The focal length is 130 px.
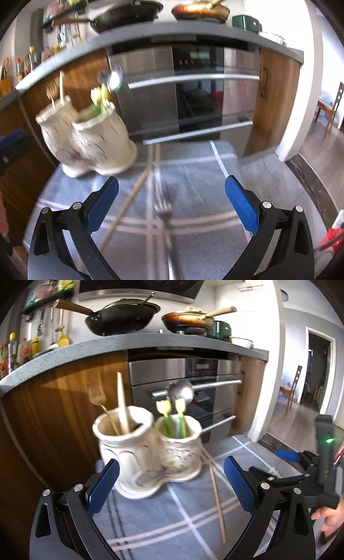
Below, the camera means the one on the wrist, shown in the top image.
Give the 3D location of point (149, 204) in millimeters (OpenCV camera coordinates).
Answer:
(-32, 97, 183)

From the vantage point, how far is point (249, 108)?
1.745ft

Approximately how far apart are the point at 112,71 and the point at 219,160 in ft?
0.831

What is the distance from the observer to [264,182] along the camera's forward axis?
0.682 meters

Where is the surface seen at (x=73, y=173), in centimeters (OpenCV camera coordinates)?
(-19.9, 6.6, 21.2)

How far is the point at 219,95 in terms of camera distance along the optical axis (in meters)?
0.470

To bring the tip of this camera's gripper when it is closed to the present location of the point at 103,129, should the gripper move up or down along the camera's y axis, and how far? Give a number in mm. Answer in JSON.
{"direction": "up", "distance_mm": 54}

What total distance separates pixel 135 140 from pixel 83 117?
316mm

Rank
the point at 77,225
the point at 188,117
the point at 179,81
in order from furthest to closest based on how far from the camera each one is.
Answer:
the point at 188,117 → the point at 179,81 → the point at 77,225

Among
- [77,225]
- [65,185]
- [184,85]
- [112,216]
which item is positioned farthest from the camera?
[184,85]

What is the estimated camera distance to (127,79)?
1.231ft

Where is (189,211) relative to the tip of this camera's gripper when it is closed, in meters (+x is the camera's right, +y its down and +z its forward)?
(0.027, 0.063, 0.041)

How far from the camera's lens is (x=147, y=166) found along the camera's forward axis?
0.245m

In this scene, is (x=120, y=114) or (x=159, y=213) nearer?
(x=159, y=213)

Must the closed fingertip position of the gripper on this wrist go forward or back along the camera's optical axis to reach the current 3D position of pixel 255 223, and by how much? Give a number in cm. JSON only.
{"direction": "back", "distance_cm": 7.5}

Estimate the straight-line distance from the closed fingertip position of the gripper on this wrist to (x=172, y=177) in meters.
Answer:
0.095

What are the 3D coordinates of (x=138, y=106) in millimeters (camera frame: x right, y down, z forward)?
(-110, -120, 440)

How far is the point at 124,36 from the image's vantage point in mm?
268

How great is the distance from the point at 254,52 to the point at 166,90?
1.474 ft

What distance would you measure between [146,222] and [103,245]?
0.077 metres

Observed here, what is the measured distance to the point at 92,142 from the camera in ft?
0.564

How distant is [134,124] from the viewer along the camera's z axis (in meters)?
0.477

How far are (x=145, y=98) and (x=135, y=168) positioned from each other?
0.881 feet

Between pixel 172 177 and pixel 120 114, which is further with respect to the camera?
pixel 120 114

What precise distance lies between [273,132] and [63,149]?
1.003m

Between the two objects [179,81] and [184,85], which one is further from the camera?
[184,85]

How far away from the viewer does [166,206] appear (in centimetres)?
17.9
